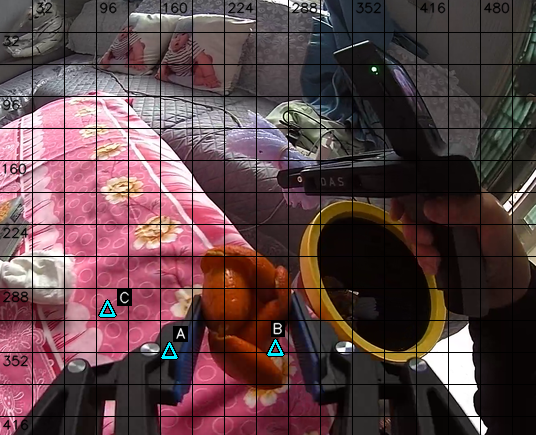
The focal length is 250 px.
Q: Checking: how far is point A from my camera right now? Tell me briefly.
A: Depth: 73 mm.
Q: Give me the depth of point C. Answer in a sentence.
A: Its depth is about 170 mm.
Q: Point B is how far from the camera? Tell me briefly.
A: 189 mm from the camera.
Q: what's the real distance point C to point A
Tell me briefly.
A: Estimated: 143 mm.
